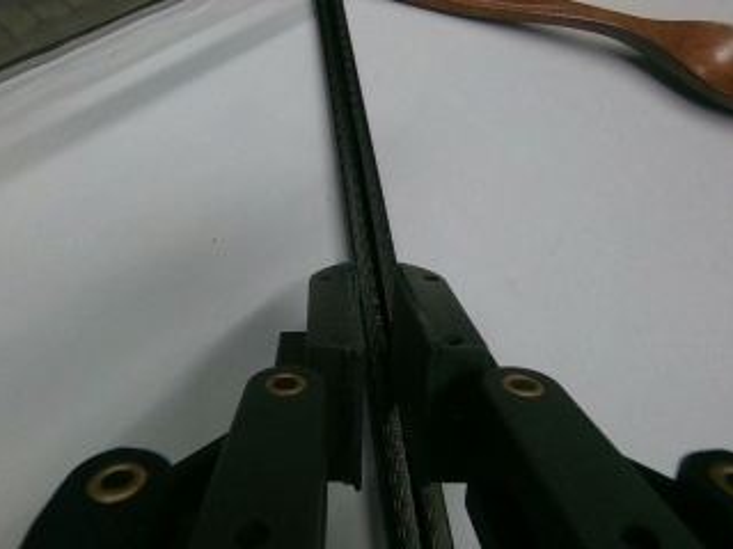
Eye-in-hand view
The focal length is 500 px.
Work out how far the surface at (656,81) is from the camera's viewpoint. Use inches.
I'd estimate 7.4 inches.

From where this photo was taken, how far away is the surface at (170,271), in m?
It's 0.120 meters away.

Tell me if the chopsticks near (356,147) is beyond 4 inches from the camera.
yes

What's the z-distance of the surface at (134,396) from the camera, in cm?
It's about 10.6 centimeters away.

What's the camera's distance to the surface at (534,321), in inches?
I'd estimate 5.3 inches.

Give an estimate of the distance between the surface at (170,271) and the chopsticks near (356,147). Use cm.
Straight line: 6.4 centimeters.

